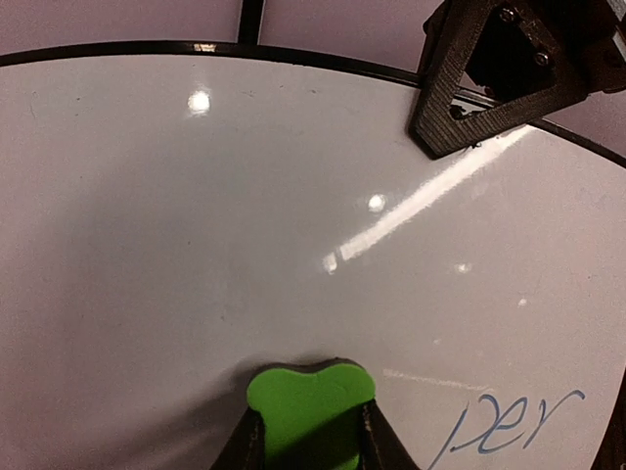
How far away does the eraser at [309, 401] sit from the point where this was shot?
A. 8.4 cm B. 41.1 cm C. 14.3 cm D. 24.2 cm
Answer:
A.
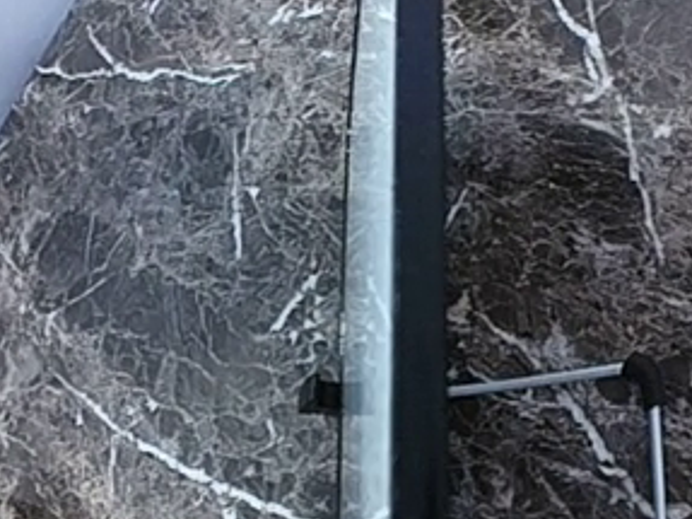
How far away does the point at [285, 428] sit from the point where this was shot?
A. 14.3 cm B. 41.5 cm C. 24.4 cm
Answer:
B.
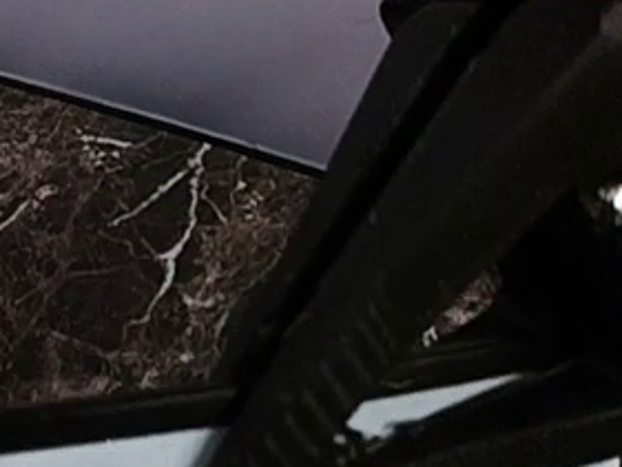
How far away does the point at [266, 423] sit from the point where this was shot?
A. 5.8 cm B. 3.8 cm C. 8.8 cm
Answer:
C.
